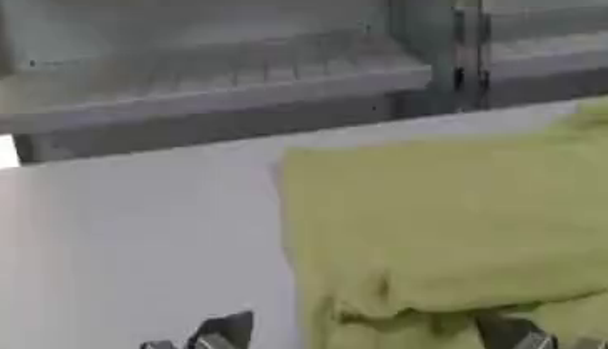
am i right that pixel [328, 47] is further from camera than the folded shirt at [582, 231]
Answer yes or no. yes
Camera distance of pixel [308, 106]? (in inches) Roughly 53.1 in from the viewpoint.
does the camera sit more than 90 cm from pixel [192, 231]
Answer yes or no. no
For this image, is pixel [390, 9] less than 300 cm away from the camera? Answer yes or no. yes
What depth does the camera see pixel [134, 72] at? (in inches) About 46.6 in from the camera.
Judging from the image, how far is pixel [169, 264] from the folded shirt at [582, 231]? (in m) That's roughly 0.250 m.
